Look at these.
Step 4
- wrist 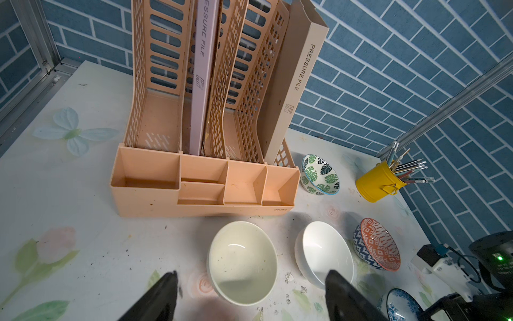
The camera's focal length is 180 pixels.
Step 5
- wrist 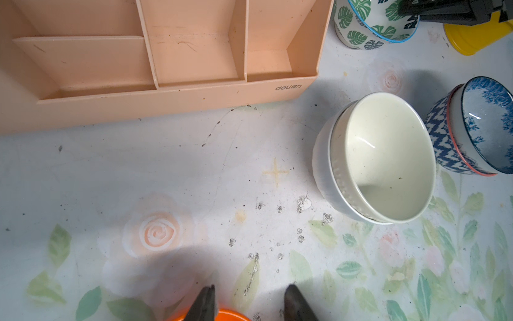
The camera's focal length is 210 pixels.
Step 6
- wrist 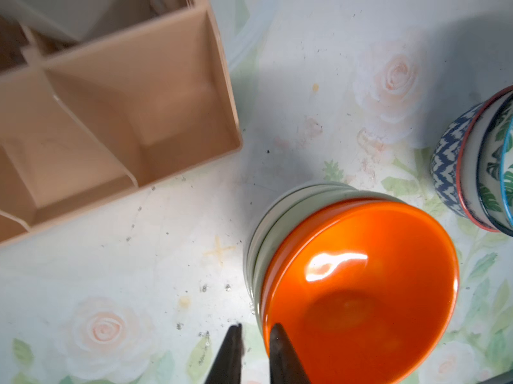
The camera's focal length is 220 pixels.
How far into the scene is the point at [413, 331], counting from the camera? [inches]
4.8
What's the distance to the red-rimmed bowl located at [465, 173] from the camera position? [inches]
6.9
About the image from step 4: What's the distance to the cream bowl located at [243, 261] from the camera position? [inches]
12.8
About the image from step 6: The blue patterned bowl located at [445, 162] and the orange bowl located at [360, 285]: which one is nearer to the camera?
orange bowl
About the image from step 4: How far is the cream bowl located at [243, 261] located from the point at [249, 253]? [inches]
0.7
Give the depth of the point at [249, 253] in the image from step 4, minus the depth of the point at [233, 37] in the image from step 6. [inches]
5.6
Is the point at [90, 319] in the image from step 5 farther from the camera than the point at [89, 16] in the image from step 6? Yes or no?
Yes.
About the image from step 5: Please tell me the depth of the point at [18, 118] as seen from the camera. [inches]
5.8
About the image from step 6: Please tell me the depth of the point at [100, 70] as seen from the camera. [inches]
4.7
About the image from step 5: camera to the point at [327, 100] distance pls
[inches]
11.0
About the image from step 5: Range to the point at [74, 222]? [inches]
6.7
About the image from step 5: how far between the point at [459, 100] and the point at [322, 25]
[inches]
7.7
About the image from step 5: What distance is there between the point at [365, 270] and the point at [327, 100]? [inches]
8.1
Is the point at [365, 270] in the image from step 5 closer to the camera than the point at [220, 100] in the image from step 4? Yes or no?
Yes.
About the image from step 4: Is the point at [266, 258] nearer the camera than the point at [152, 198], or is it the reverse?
point at [152, 198]
